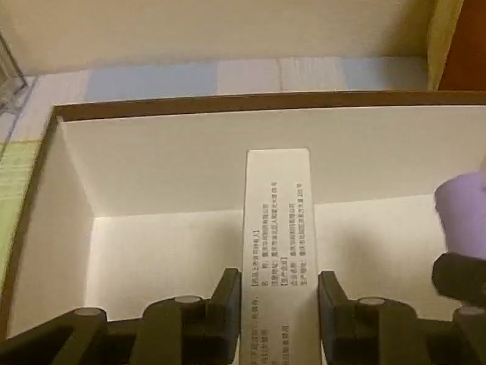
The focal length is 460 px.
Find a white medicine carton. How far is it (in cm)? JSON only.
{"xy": [279, 247], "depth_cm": 15.3}
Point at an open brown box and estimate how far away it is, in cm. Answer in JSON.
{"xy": [287, 100], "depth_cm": 30.6}
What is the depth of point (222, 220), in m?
0.370
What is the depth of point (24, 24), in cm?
44.5
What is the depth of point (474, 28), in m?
0.351
